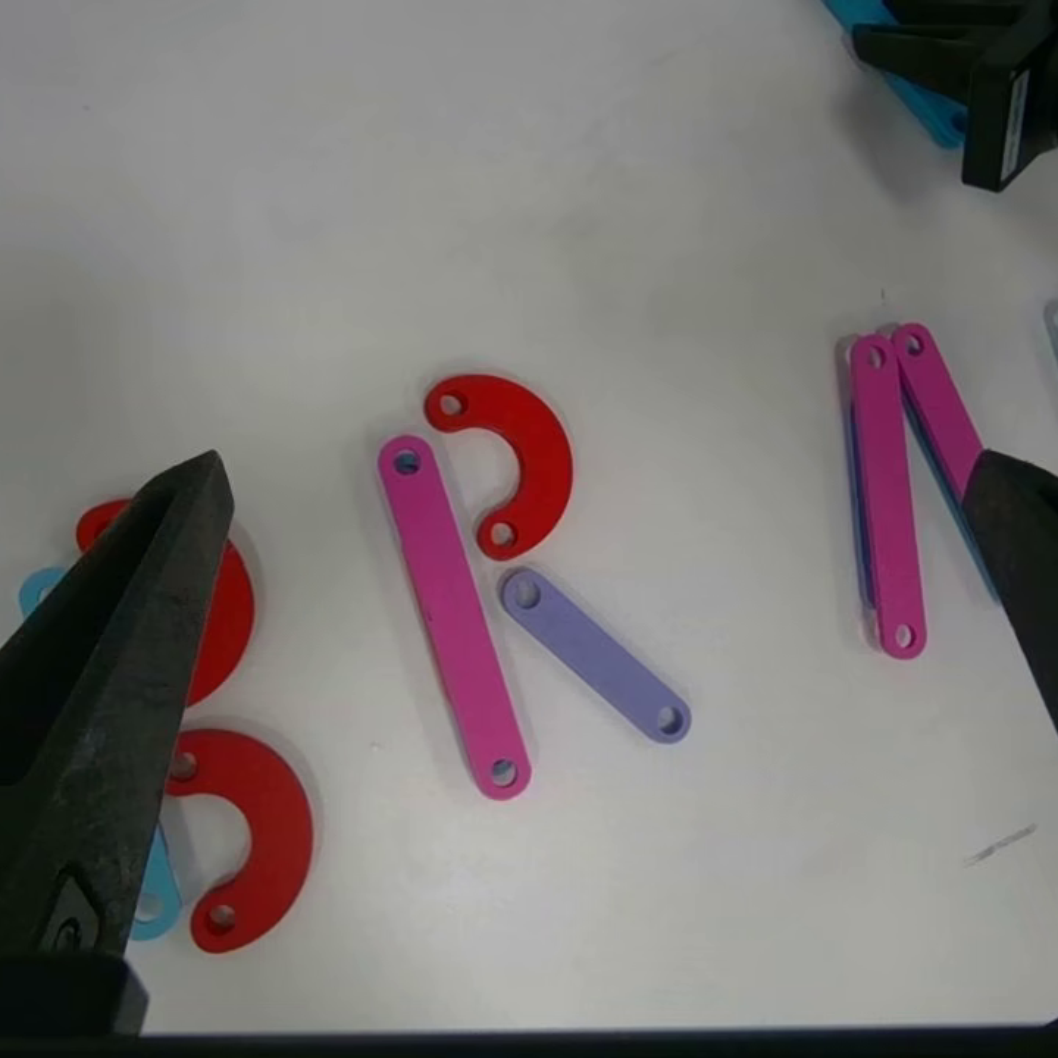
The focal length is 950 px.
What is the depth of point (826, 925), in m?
0.362
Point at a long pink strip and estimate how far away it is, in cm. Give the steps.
Pixel: (883, 487)
Endpoints: (869, 335), (901, 657)
Span in the image = √((901 - 869)² + (657 - 335)²) = 324 px
Physical span ≈ 13.0 cm
Depth = focal length × physical span / span in the image = 950 × 13.0 / 324 = 38.1 cm
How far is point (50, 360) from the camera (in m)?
0.318
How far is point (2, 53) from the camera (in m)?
0.326
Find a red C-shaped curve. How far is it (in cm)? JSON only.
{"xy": [478, 401], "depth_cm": 34.7}
